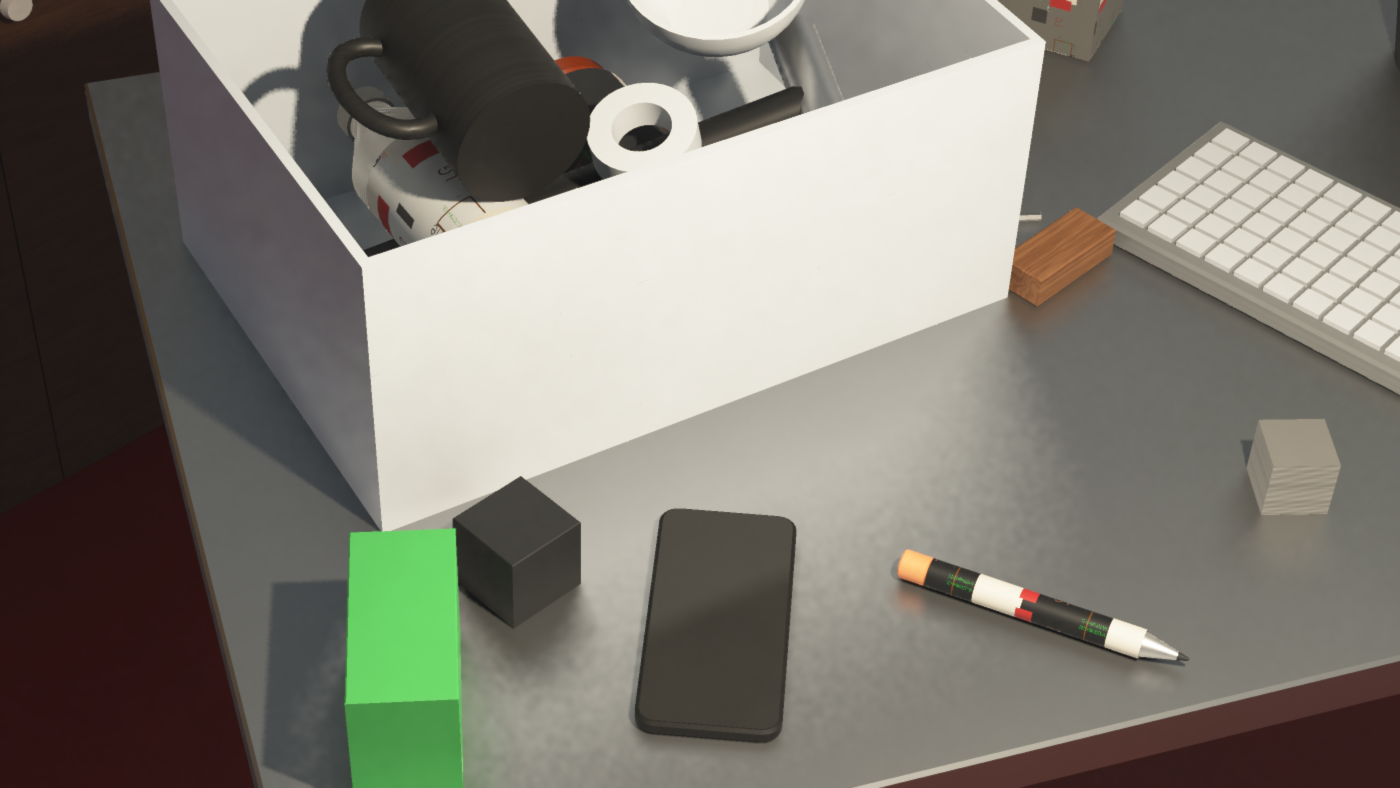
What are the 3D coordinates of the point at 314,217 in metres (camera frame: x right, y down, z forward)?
(-0.179, -0.082, 1.158)

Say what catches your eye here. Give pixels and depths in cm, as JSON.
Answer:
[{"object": "marker", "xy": [1034, 607], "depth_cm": 119.3}, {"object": "mug", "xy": [469, 91], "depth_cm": 121.1}]

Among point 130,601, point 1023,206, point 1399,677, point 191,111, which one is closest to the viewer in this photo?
point 1399,677

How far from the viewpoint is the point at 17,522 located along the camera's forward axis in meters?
2.445

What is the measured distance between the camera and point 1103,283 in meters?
1.394

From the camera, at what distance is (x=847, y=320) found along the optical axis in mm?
1322

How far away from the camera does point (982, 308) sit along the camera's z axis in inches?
54.14

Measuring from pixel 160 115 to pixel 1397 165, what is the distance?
0.736 metres

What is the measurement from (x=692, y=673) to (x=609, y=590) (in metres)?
0.072

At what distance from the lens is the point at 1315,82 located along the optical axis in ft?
5.070

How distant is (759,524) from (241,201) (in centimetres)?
30.8

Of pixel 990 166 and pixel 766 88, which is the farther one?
pixel 766 88

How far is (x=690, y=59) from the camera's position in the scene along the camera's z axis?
1.506 metres

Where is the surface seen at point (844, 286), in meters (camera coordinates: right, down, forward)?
(0.075, -0.056, 1.303)

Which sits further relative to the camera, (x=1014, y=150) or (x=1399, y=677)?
(x=1014, y=150)

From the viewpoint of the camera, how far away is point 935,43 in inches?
53.19

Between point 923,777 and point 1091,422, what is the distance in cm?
25.9

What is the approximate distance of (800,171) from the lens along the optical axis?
1232mm
